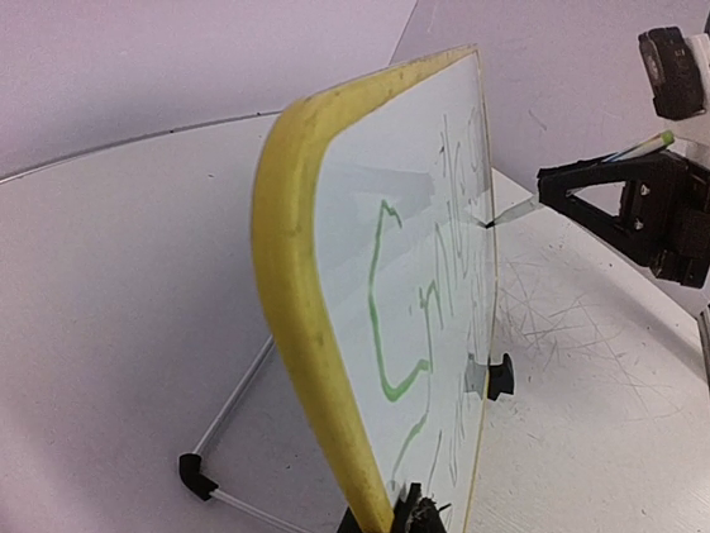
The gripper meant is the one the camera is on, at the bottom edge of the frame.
Find the offset of the board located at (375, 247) from the fingertip point, expressed in the gripper frame. Answer in inches.
left 0.1 inches, then up 2.4 inches, then forward 0.5 inches
Advance the TCP 3 inches along its approach direction: would it remain short of the marker located at (662, 139)?
yes
Compute the x-y correction (end-effector frame, no approach) needed to point the gripper at the marker located at (662, 139). Answer in inches.
right 6.3 inches, then up 3.2 inches
